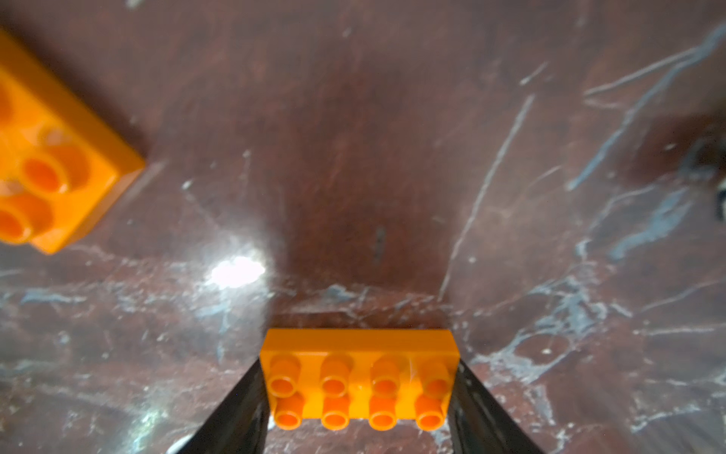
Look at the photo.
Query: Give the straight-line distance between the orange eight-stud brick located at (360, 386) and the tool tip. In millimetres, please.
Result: approx. 11 millimetres
